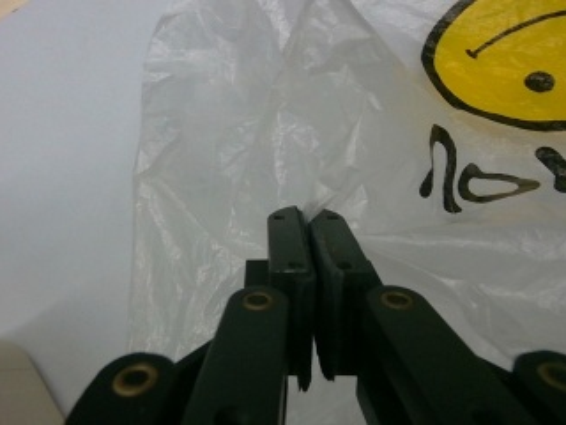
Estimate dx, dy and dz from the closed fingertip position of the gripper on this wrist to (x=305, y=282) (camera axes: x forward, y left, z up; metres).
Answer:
(-0.036, 0.002, -0.006)

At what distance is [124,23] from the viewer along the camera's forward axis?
22.9 cm

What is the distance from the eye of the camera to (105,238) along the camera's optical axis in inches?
7.22

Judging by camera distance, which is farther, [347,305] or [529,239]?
[529,239]

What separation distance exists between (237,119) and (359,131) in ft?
0.193

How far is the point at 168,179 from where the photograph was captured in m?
0.186

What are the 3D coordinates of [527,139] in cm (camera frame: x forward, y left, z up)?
(17.3, -10.9, 3.3)

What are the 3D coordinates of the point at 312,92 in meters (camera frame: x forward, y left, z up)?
(0.182, -0.014, 0.056)

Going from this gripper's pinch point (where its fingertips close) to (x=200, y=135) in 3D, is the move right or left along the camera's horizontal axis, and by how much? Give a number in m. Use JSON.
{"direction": "left", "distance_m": 0.047}

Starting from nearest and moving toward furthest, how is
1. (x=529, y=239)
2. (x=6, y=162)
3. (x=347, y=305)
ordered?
1. (x=347, y=305)
2. (x=529, y=239)
3. (x=6, y=162)

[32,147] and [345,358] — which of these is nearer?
[345,358]

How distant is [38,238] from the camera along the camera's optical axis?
0.614 ft

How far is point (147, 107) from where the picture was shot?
0.666 ft

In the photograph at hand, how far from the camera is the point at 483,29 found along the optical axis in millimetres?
190

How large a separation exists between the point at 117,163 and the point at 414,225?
149 mm

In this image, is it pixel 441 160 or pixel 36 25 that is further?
pixel 36 25

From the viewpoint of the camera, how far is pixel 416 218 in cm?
16.8

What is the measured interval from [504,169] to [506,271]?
4.6cm

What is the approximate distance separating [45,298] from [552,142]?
0.791 ft

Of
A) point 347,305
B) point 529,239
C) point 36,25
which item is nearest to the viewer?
point 347,305

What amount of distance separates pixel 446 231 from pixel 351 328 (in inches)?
4.11

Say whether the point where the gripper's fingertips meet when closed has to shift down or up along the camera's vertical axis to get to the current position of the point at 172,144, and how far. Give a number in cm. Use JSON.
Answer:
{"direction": "up", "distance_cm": 4.2}

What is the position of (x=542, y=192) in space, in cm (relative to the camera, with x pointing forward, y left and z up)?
(16.6, -11.0, 0.9)

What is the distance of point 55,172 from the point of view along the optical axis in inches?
7.83

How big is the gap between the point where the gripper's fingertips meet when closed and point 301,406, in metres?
0.079

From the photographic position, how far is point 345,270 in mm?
78

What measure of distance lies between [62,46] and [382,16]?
7.42 inches
